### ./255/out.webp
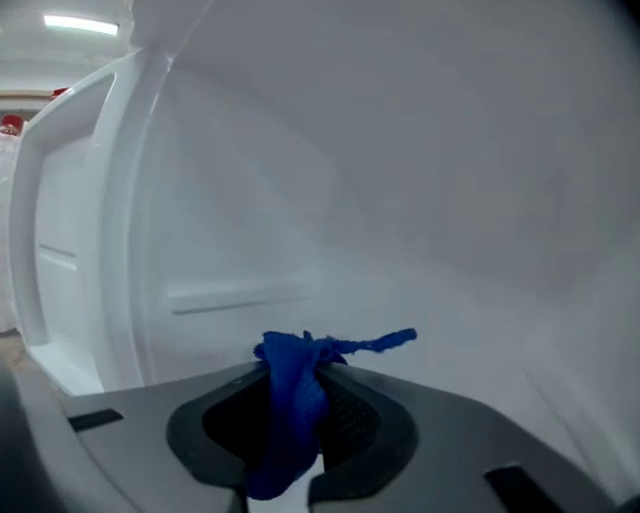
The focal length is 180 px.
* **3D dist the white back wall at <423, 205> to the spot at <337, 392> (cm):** 14.3
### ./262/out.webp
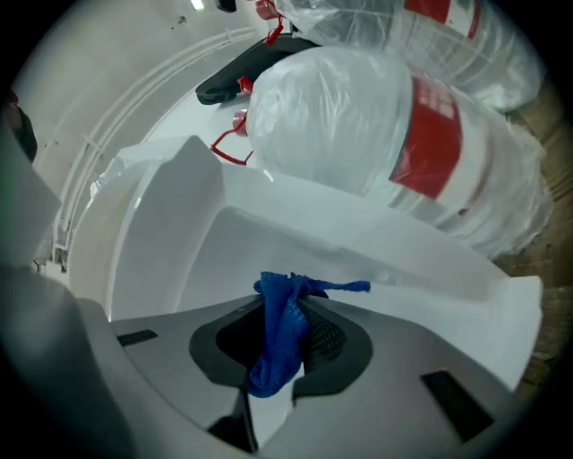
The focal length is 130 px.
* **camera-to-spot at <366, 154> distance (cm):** 9.9
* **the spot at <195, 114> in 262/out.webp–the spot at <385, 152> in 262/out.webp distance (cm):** 140.7
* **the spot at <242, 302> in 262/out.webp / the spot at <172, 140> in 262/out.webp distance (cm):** 12.1
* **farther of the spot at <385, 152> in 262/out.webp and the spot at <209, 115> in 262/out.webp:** spot at <209, 115> in 262/out.webp
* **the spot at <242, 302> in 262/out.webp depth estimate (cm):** 8.1
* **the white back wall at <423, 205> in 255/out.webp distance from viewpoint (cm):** 13.9
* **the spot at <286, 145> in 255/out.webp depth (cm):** 16.7
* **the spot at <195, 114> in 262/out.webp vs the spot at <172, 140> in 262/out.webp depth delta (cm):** 72.9
